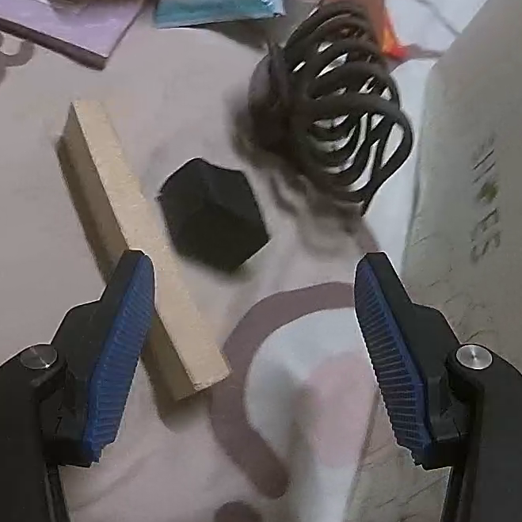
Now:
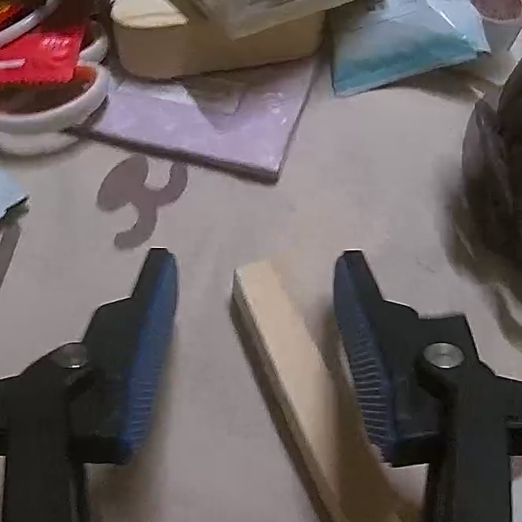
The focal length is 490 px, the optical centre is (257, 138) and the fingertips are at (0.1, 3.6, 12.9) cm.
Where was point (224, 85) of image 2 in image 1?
out of view
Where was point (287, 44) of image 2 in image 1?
out of view
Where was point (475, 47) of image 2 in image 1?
[273, 9]
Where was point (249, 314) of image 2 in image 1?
[79, 137]
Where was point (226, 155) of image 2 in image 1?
[69, 40]
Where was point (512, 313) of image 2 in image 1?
[282, 192]
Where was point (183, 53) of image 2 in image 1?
out of view
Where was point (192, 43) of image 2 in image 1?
out of view
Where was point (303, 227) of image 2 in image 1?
[120, 103]
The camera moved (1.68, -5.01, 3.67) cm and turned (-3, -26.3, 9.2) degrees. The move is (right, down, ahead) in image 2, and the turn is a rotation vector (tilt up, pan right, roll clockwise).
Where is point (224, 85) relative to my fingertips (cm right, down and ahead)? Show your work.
In image 1: out of view, so can't triangulate
Depth ~ 18.4 cm
Right of the camera = (x - centre x) * depth / focal length = (224 - 257) * 18.4 / 490 = -1.2 cm
Down from the camera = (y - centre y) * depth / focal length = (85 - 138) * 18.4 / 490 = -2.0 cm
From the fingertips = (right, down, depth) - fingertips = (-1.2, -2.0, 18.4) - (0.1, 3.6, 12.9) = (-1.3, -5.6, 5.5) cm
Between the fingers? no
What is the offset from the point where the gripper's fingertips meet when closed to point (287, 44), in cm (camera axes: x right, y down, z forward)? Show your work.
In image 1: out of view, so can't triangulate
Depth ~ 18.5 cm
Right of the camera = (x - centre x) * depth / focal length = (287 - 257) * 18.5 / 490 = 1.1 cm
Down from the camera = (y - centre y) * depth / focal length = (44 - 138) * 18.5 / 490 = -3.5 cm
From the fingertips = (right, down, depth) - fingertips = (1.1, -3.5, 18.5) - (0.1, 3.6, 12.9) = (1.0, -7.1, 5.6) cm
Between the fingers? no
